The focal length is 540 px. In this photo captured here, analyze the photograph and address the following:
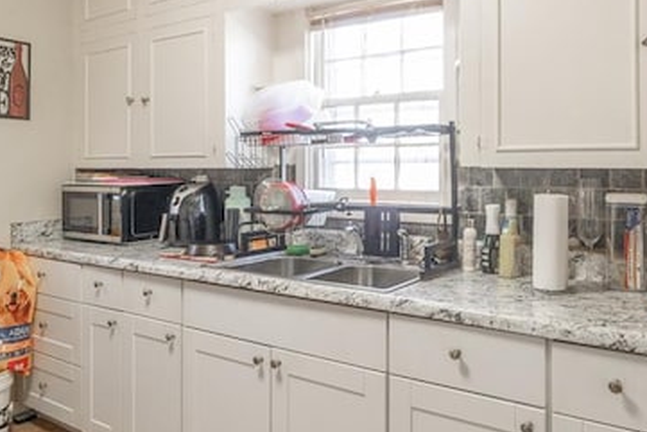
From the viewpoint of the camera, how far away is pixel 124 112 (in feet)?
9.80

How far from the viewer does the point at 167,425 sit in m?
2.26

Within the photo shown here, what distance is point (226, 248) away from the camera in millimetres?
2378

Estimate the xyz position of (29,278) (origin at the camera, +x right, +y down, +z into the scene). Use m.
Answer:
(-1.39, 0.28, 2.80)

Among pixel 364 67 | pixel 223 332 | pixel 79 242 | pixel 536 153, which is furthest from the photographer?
pixel 79 242

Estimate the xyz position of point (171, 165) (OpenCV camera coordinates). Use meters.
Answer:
(-0.75, -0.26, 2.78)

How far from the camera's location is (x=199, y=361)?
6.94ft

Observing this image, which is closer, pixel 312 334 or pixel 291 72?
pixel 312 334

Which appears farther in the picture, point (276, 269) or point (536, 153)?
point (276, 269)

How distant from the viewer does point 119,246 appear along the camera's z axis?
2.77 m

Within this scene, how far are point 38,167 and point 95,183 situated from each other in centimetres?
54

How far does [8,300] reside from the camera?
2.71 m

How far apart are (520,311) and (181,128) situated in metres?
1.91

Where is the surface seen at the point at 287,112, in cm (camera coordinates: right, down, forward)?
(-15, -46, 234)

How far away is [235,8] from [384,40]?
2.25 ft

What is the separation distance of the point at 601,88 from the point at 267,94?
1394 mm

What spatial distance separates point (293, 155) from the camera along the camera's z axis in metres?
2.68

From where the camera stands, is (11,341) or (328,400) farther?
(11,341)

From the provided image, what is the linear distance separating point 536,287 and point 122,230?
2.01 m

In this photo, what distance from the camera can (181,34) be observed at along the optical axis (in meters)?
2.64

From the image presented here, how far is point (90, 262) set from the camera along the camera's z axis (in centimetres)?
251

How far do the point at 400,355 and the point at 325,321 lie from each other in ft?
0.91

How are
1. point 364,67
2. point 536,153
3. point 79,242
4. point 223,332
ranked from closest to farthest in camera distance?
point 536,153 < point 223,332 < point 364,67 < point 79,242
